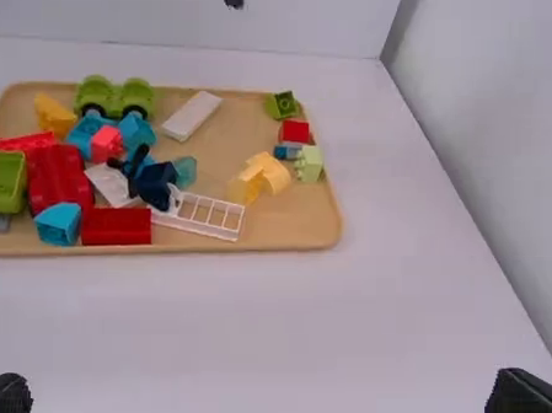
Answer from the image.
will need to grip the small red block at column 103, row 225, how wide is it
(a) 5.8 cm (b) 3.4 cm
(b)
What's the real length of the small red block at column 103, row 225, longest dimension?
(a) 4.5 cm (b) 6.3 cm
(b)
Would a 2.1 cm slot accommodate the turquoise angled block at column 57, row 223 widthwise?
(a) Yes (b) No
(b)
How far are the turquoise angled block at column 57, row 223 and the small red block at column 103, row 225 from each other?
(a) 4.1 cm (b) 1.2 cm (c) 7.7 cm (d) 2.2 cm
(a)
